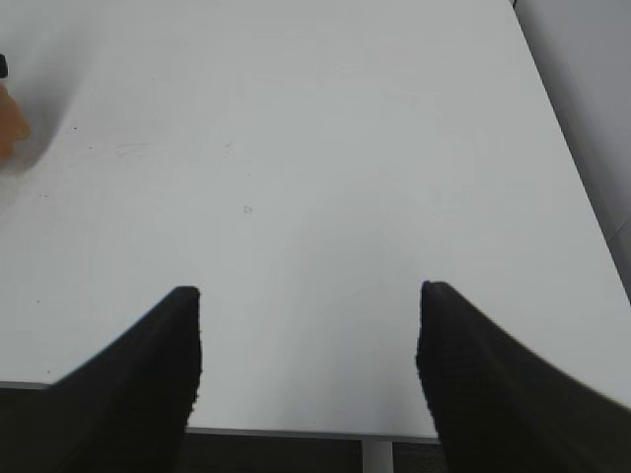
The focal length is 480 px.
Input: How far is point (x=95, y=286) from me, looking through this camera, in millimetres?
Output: Roughly 367 mm from the viewpoint.
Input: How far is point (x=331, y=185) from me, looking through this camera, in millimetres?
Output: Roughly 435 mm from the viewpoint.
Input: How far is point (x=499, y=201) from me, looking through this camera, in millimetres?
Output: Roughly 432 mm from the viewpoint.
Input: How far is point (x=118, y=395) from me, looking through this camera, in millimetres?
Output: Roughly 74 mm from the viewpoint.
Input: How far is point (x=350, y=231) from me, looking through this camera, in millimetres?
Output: Roughly 407 mm from the viewpoint.
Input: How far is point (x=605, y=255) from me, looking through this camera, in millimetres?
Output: Roughly 404 mm from the viewpoint.
